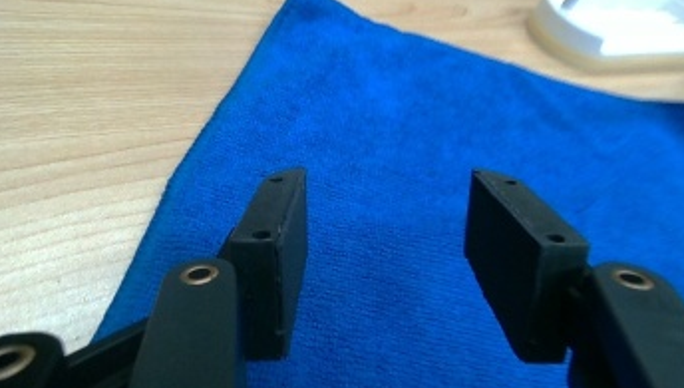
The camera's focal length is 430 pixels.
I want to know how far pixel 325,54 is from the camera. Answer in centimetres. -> around 22.1 cm
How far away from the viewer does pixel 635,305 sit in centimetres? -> around 6.2 cm
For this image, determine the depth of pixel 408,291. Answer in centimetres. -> around 15.6 cm
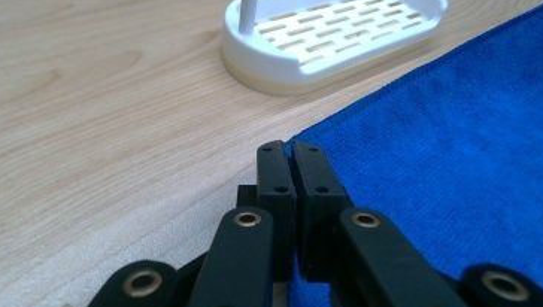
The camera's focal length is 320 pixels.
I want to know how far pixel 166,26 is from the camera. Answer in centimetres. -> around 20.0 cm
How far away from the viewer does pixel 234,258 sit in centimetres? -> around 6.0 cm
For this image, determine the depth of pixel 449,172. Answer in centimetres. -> around 16.2 cm
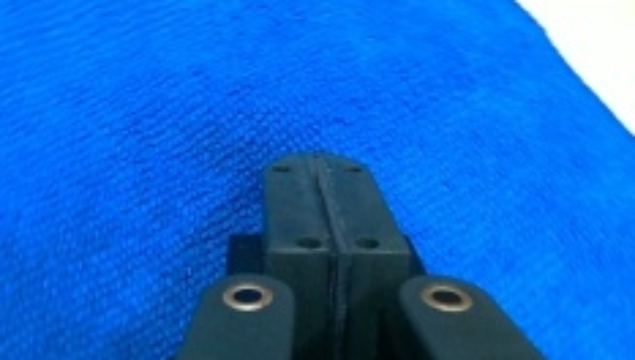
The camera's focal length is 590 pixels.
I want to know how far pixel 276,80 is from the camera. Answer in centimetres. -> around 14.4 cm
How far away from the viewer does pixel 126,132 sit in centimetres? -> around 12.2 cm
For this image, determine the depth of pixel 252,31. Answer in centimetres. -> around 14.8 cm
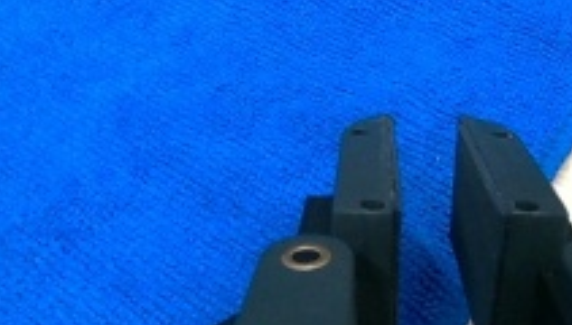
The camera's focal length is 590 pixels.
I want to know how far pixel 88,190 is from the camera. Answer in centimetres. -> around 14.2 cm
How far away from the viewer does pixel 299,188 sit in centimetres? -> around 12.9 cm
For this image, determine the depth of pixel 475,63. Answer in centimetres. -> around 14.1 cm
